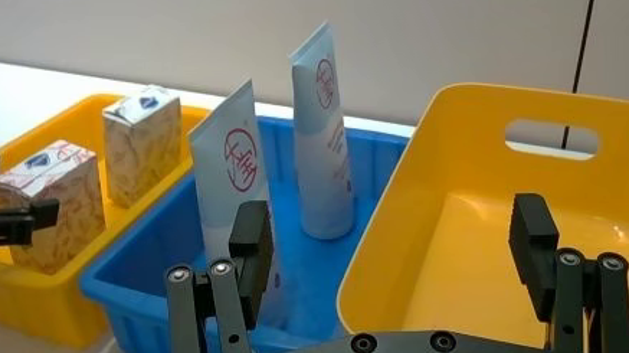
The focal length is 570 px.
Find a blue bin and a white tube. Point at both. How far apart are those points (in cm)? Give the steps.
Blue bin: pixel (125, 280), depth: about 37.1 cm
White tube: pixel (320, 144), depth: about 42.2 cm
Offset in the image plane: about 15.3 cm
Depth offset = 42.2 - 37.1 = 5.1 cm
Total distance = sqrt(offset in the image plane^2 + depth offset^2) = sqrt(15.3^2 + 5.1^2) = 16.1 cm
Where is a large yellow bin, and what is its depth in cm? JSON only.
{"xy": [432, 267], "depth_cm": 45.9}
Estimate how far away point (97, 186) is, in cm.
41.0
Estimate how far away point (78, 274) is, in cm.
34.9
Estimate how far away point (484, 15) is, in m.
0.588
